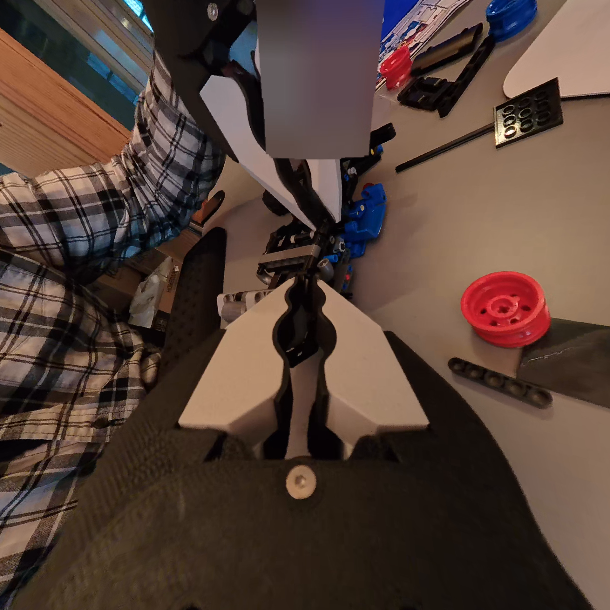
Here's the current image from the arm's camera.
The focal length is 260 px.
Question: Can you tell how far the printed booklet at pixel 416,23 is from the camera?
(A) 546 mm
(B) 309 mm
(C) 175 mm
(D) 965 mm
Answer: B

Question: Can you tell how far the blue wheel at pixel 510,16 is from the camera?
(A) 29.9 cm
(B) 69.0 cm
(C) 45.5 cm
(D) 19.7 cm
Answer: D

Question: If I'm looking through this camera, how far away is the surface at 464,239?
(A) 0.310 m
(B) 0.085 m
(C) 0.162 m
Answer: C

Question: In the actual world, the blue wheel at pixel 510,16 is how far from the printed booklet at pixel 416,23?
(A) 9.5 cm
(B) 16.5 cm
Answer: B

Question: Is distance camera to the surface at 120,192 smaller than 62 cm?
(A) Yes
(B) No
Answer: A

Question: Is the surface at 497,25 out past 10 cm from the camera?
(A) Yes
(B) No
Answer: A

